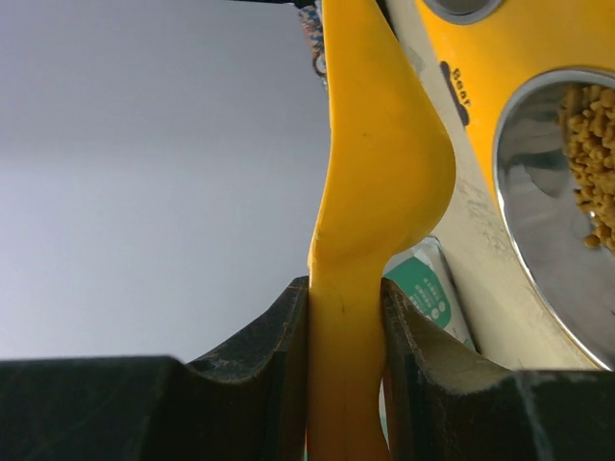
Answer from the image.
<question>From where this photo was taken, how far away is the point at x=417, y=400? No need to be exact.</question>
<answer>6 cm.</answer>
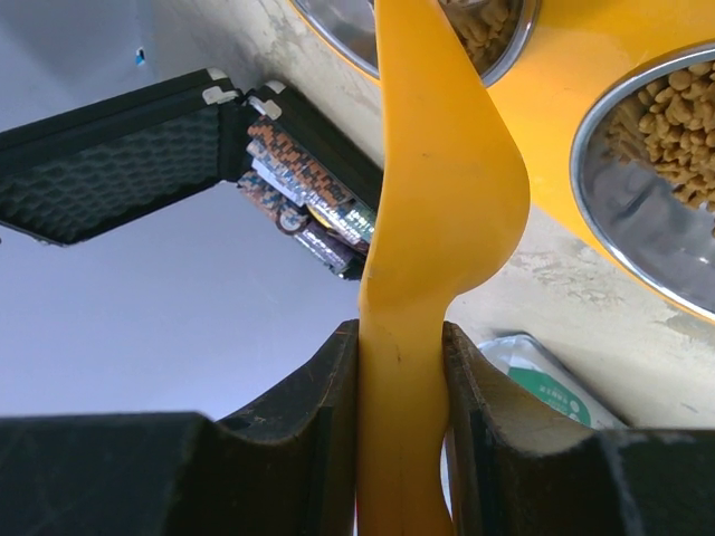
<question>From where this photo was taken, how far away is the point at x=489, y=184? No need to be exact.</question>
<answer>12 cm.</answer>
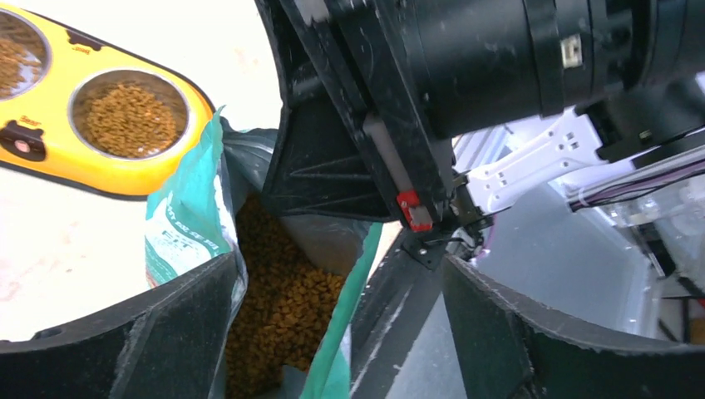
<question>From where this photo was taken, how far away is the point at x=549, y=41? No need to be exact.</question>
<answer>9 cm.</answer>
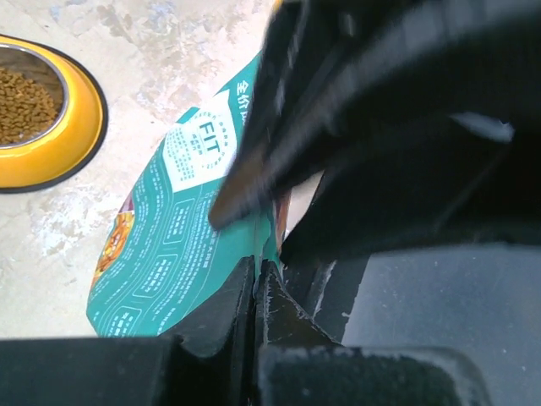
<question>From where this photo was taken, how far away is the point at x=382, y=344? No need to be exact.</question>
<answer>50 cm.</answer>
